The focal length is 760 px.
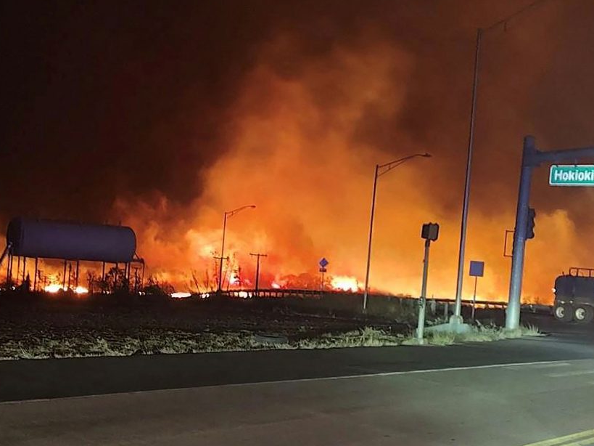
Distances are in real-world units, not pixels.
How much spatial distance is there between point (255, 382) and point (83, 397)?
297cm

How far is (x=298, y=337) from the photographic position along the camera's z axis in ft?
67.4

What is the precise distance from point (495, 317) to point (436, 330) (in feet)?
50.1

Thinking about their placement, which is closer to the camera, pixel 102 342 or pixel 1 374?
pixel 1 374

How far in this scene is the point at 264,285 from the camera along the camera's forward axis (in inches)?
2875

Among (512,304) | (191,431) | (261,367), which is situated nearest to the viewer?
(191,431)

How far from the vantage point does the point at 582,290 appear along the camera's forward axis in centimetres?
3955

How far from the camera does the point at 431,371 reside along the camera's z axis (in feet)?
46.9

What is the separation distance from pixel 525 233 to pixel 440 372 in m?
13.9

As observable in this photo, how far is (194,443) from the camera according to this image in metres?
7.83

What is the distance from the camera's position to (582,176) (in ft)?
78.8

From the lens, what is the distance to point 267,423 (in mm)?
9009

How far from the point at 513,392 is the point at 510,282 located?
49.0 ft

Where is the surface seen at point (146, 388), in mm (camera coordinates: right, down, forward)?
(-2123, 2344, 10747)

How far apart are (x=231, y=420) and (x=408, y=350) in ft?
31.7

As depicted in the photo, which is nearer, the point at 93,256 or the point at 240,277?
the point at 93,256

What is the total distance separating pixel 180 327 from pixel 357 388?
471 inches

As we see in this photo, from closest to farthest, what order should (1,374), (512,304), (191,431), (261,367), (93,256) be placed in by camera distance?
(191,431) < (1,374) < (261,367) < (512,304) < (93,256)

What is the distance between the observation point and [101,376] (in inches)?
457

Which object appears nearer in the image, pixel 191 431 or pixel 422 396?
pixel 191 431

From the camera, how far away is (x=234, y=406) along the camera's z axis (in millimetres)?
9904

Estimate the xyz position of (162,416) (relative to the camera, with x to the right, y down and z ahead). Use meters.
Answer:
(-1.59, 2.29, 8.99)

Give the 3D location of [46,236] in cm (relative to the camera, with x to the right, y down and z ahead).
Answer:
(-1457, 78, 4419)
